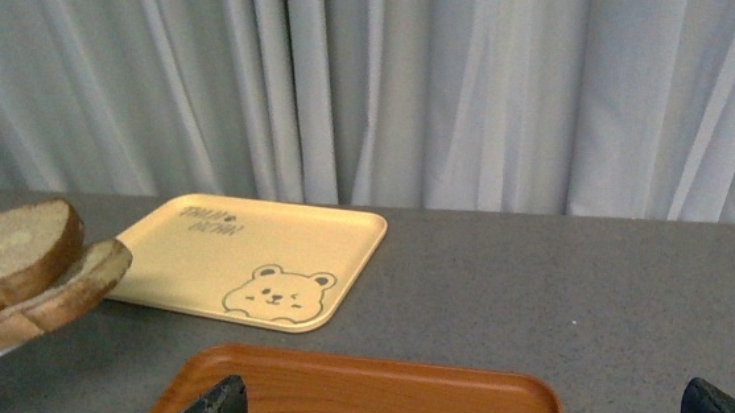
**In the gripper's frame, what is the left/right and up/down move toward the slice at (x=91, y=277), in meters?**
It's 0.224 m left and 0.103 m down.

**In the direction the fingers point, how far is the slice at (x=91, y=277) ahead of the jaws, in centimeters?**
Close to 21.7 cm.

